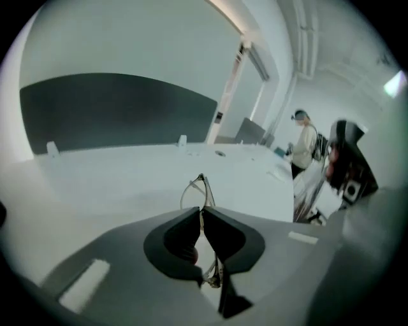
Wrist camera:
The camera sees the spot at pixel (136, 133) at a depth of 31cm.
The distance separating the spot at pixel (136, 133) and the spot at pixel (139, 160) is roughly 11cm.
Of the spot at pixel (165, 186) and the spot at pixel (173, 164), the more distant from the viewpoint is the spot at pixel (173, 164).
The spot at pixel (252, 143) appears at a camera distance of 113cm.
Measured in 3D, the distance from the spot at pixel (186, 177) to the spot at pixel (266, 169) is 62cm.
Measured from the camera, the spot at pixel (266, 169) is 64cm away.
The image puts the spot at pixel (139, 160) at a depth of 29cm.
